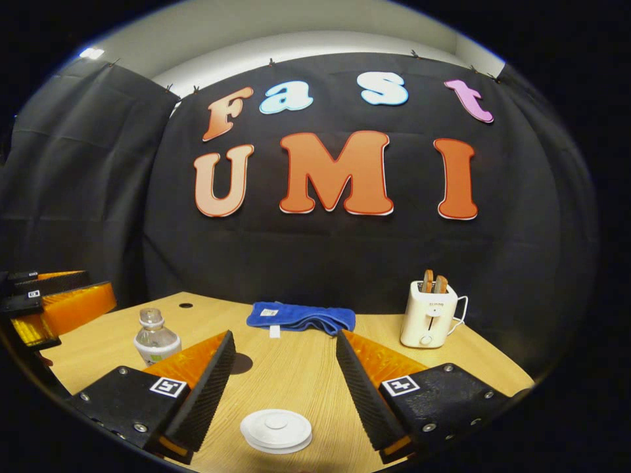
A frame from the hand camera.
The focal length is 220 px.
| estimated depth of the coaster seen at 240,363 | 14 inches |
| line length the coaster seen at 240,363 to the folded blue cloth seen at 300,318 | 10 inches |
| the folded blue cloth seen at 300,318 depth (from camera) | 23 inches |
